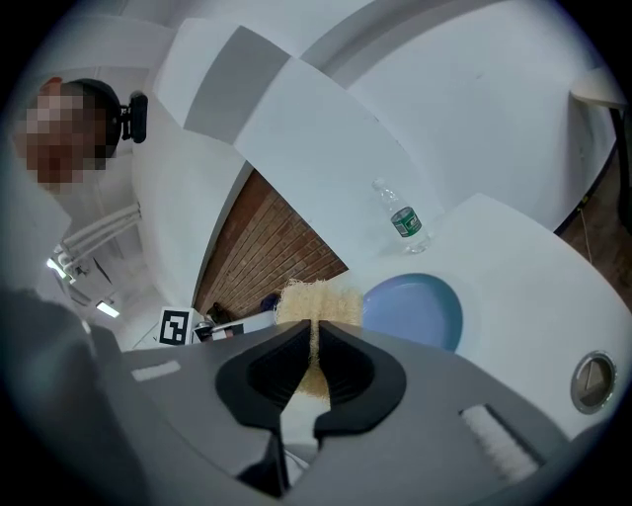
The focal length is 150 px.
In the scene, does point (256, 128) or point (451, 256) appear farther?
point (256, 128)

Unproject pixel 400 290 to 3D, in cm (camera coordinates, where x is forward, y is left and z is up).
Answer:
(31.0, -19.9, -9.8)

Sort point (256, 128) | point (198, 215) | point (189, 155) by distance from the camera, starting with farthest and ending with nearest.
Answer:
point (198, 215)
point (189, 155)
point (256, 128)

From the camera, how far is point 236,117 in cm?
41.6

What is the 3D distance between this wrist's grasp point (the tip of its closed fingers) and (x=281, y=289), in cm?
111.8

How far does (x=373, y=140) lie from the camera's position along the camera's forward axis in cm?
36.6

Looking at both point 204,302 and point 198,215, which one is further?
point 204,302

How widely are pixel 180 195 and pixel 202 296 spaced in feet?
6.069

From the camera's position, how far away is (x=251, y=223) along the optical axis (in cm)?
93.2

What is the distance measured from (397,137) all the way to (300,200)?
1.259 ft

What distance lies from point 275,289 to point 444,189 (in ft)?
4.027

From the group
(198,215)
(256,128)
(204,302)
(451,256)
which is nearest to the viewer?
(451,256)

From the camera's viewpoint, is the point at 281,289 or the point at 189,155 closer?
the point at 189,155

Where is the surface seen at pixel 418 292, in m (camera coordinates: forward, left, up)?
(0.269, -0.218, -0.093)

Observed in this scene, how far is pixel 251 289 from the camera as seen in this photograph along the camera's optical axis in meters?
1.319

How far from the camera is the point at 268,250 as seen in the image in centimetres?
99.9

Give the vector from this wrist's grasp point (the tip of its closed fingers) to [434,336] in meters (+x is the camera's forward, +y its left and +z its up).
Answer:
(0.078, -0.206, -0.094)

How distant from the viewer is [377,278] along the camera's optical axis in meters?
0.433

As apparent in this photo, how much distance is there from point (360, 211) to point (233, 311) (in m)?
2.057

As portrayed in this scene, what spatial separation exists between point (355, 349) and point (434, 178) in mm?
543

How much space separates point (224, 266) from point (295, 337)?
1.487 metres

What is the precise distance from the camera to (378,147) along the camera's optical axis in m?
0.371

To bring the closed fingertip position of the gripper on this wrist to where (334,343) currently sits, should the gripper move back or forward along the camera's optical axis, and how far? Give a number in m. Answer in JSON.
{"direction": "back", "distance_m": 0.024}

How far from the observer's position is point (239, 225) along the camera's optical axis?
3.197ft

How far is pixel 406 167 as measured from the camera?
370mm

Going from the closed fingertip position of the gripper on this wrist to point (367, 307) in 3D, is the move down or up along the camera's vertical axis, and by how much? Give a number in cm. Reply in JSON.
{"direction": "down", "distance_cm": 9.7}

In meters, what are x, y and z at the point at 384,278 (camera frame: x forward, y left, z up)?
(0.406, -0.205, -0.089)
